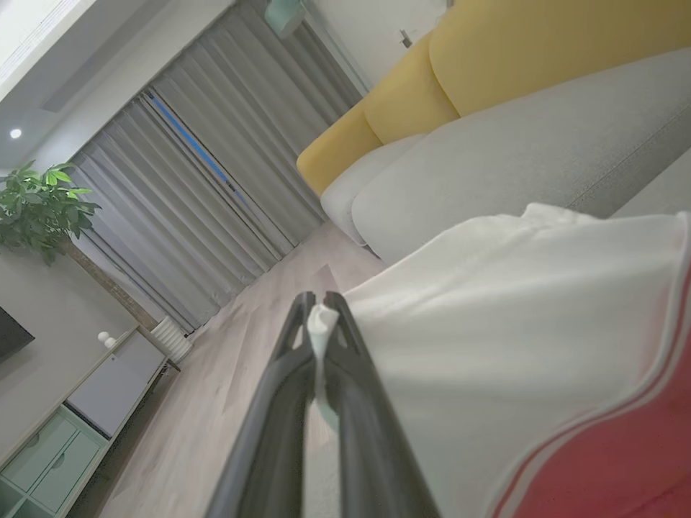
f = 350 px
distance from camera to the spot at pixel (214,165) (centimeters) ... 336.8
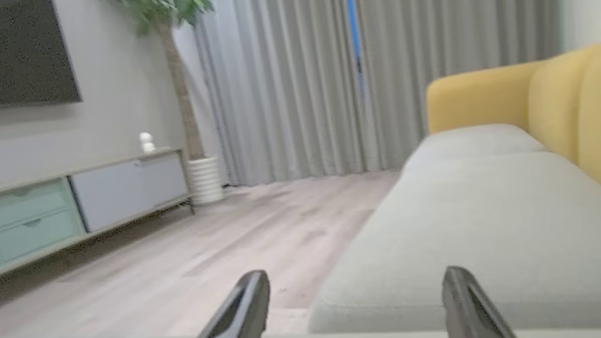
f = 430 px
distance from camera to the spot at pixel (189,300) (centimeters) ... 161.3
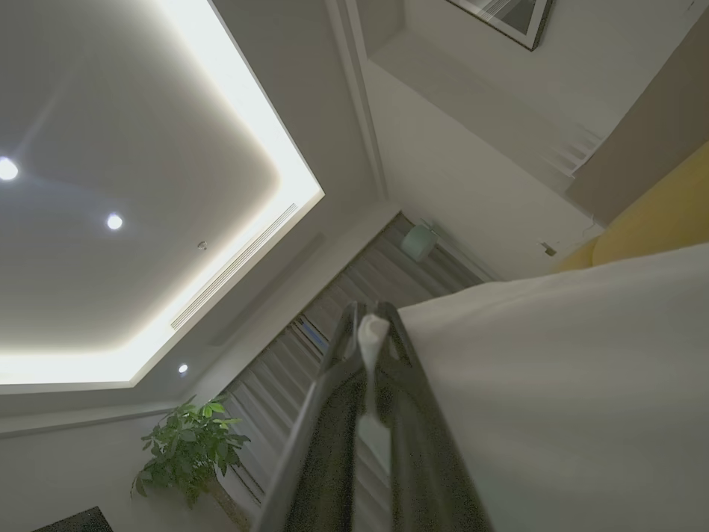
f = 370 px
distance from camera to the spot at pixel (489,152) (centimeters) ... 178.3
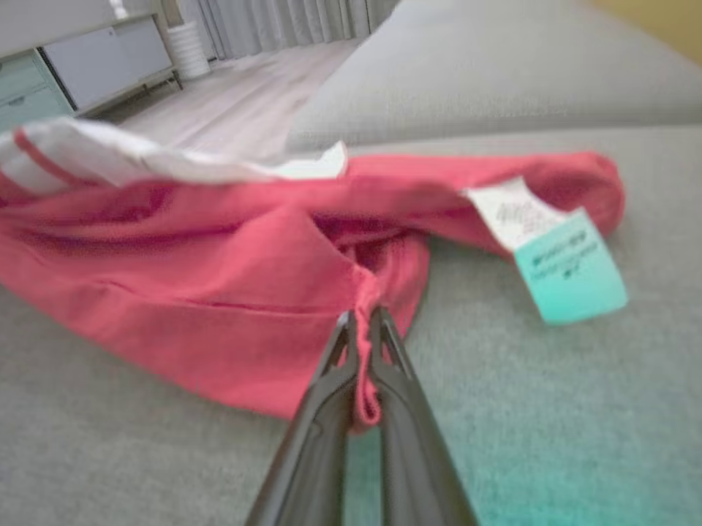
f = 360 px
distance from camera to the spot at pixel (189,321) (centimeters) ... 12.1
